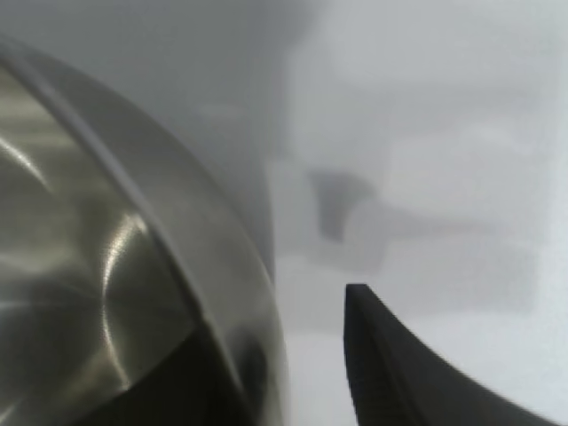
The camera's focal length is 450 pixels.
From where this photo was taken, how far away is the surface at column 508, row 122?
[A] 8.3 cm
[B] 13.5 cm
Answer: [B]
From where this photo was taken, how far away is the surface at column 371, row 177?
[A] 59.3 cm
[B] 29.5 cm
[C] 14.7 cm
Answer: [C]
From where this photo was taken, how far away is the surface at column 420, row 397?
[A] 3.7 cm
[B] 7.0 cm
[C] 13.2 cm
Answer: [B]
From where this photo was taken, how far away is the surface at column 201, row 112?
[A] 6.7 cm
[B] 4.4 cm
[C] 16.0 cm
[D] 10.4 cm
Answer: [C]
